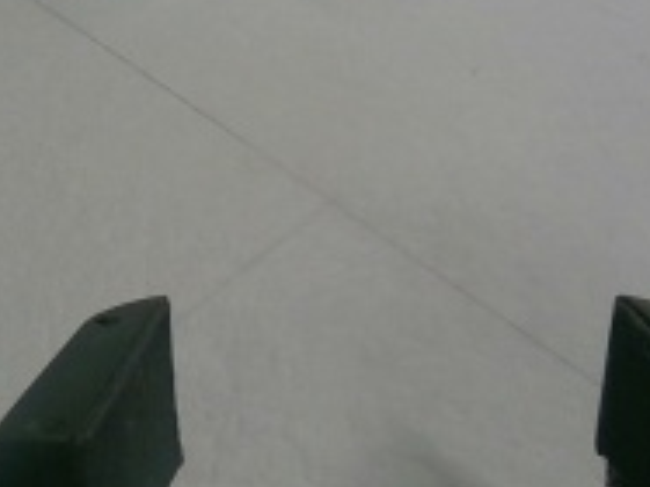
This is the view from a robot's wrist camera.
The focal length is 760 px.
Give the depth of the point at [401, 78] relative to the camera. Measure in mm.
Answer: The camera is 212 millimetres from the point at [401, 78].
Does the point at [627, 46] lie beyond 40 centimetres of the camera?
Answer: nope
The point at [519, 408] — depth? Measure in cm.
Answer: Close to 14.4 centimetres.
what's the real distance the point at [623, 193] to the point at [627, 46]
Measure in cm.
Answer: Around 5.9 centimetres.
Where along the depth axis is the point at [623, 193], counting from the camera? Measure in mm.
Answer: Around 181 millimetres.
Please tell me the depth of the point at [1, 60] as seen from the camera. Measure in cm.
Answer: 22.0 centimetres, roughly.
